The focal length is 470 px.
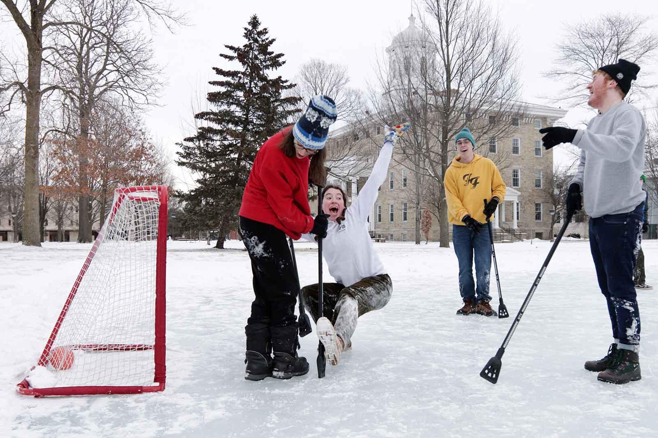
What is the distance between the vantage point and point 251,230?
292cm

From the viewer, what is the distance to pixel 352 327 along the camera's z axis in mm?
3064

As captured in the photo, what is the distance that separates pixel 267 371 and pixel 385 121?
59.6 feet

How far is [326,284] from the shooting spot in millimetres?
3680

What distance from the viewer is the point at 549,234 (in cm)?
3991

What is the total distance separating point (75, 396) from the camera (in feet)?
8.27

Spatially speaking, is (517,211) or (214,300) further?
(517,211)

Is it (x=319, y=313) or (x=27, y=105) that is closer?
(x=319, y=313)

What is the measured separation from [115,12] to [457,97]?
47.1 feet

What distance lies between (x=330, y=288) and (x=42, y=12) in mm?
17837

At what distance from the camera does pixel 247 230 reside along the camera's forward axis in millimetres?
2926

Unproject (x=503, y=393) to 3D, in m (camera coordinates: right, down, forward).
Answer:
(0.95, 0.95, 2.55)

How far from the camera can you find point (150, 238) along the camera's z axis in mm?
3617

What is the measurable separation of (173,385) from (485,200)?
3.70 meters

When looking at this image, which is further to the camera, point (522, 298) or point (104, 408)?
point (522, 298)

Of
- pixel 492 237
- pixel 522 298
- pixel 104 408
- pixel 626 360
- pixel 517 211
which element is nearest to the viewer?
pixel 104 408

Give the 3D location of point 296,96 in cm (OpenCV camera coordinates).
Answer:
(-172, -652, 2494)

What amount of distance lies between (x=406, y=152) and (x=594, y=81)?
57.7 feet

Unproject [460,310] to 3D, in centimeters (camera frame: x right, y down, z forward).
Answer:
(141, 98, 503)

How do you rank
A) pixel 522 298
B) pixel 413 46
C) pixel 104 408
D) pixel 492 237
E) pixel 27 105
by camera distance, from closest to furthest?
pixel 104 408 → pixel 492 237 → pixel 522 298 → pixel 27 105 → pixel 413 46

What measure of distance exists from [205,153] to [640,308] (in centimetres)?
1718

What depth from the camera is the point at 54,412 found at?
2291 mm

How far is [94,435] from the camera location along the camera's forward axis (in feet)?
6.70
